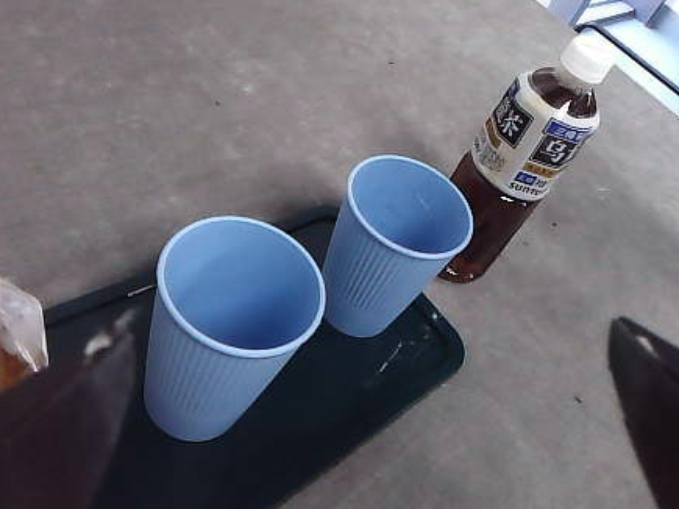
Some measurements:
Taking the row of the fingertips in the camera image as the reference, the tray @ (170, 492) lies below it.
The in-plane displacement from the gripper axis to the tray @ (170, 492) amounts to 4.1 in to the left and 8.4 in down.
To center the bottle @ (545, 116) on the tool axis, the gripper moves 4.2 in to the right and 2.0 in down.
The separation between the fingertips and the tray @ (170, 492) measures 11.8 in.
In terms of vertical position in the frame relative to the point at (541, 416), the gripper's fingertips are further up.
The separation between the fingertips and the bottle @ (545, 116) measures 13.7 in.
